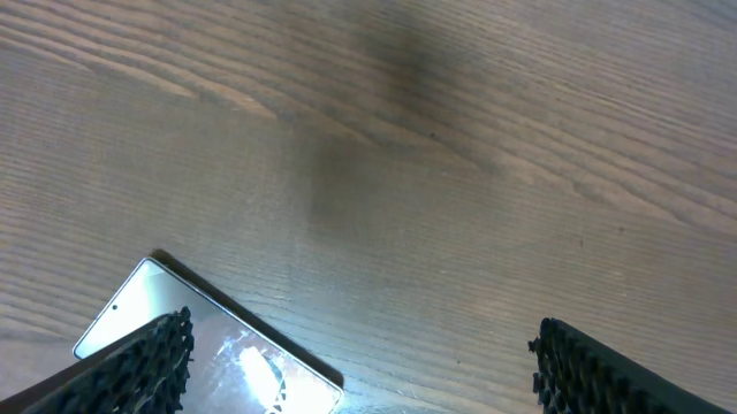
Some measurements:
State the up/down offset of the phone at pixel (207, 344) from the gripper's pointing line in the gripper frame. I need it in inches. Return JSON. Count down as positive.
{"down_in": 4.6}
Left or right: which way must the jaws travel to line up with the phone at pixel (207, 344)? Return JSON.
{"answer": "left"}
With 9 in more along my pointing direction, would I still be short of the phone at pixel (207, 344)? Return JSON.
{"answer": false}
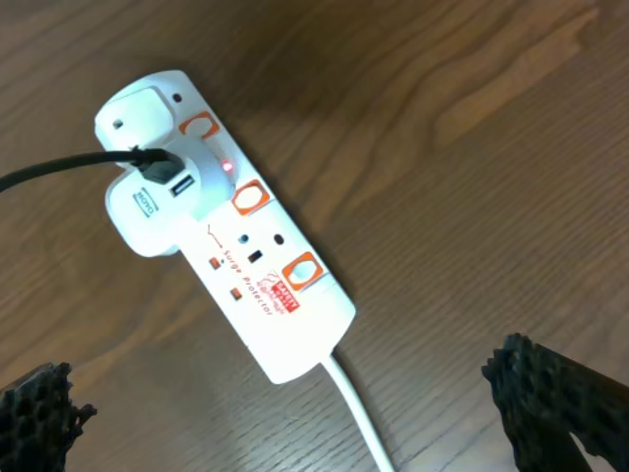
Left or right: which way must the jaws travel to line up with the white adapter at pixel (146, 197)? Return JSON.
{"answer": "left"}
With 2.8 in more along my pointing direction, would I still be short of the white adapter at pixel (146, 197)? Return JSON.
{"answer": true}
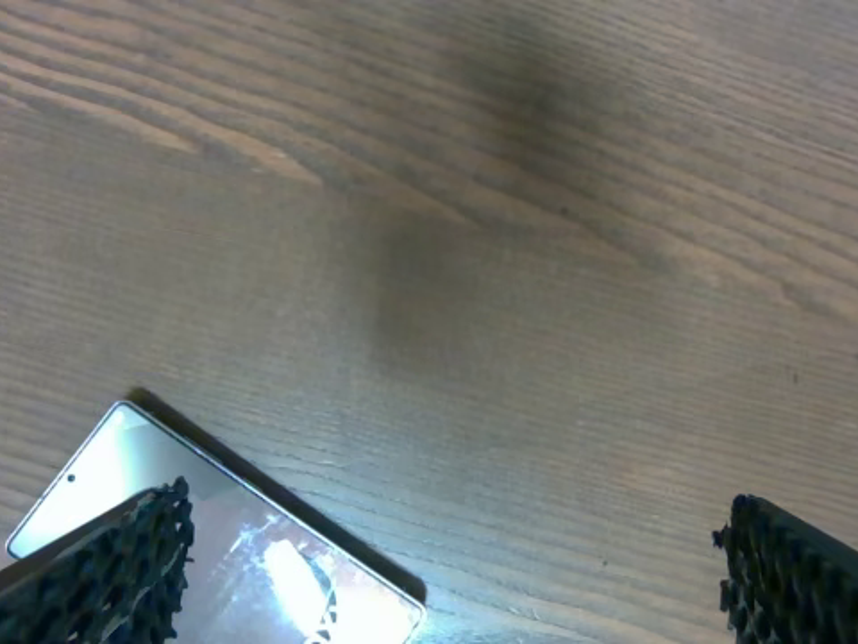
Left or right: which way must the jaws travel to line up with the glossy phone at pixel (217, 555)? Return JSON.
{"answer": "left"}
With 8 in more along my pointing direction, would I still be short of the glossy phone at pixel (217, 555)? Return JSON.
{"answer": false}
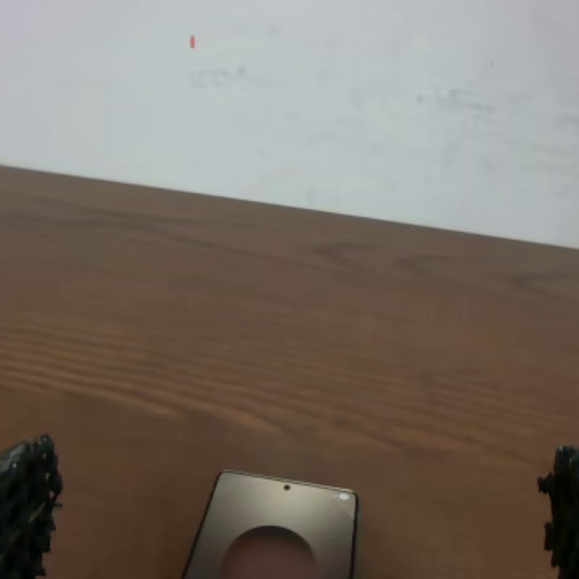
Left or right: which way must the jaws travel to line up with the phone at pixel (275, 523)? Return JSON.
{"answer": "left"}
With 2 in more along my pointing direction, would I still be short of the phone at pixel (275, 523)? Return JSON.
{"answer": true}
